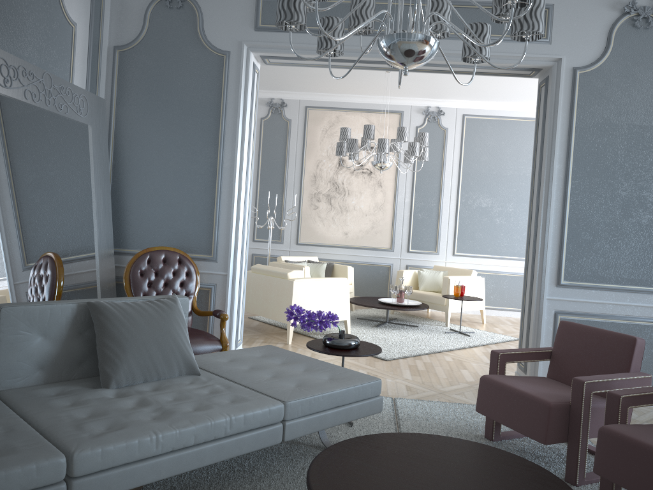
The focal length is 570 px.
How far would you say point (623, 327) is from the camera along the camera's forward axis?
3705mm

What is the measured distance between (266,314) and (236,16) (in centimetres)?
254

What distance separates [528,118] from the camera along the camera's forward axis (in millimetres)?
7261

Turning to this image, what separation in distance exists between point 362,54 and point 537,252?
2.13 m

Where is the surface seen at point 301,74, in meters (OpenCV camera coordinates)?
(-0.29, -1.85, 6.54)

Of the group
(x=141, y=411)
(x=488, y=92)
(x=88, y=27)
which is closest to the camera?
(x=141, y=411)

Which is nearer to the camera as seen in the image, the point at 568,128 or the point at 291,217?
the point at 568,128

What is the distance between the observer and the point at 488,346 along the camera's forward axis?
5.32 meters

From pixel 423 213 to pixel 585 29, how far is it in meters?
3.88

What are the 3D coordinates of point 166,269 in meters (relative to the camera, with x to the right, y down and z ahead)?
(-1.04, 0.22, 3.65)

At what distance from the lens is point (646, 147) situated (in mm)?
3676

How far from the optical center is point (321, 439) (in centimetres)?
263

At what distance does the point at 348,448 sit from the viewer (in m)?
2.07

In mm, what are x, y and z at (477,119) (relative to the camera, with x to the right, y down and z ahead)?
(1961, -1495, 7323)

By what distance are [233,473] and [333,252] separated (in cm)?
525

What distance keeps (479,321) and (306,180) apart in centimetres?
283

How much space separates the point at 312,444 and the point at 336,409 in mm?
423

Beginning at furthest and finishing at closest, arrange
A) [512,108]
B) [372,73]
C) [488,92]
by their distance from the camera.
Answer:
1. [512,108]
2. [488,92]
3. [372,73]

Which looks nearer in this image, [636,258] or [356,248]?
[636,258]

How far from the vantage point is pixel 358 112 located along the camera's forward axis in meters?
7.43

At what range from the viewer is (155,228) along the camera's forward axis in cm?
393

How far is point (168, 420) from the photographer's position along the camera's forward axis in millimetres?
1876

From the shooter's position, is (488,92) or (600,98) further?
(488,92)
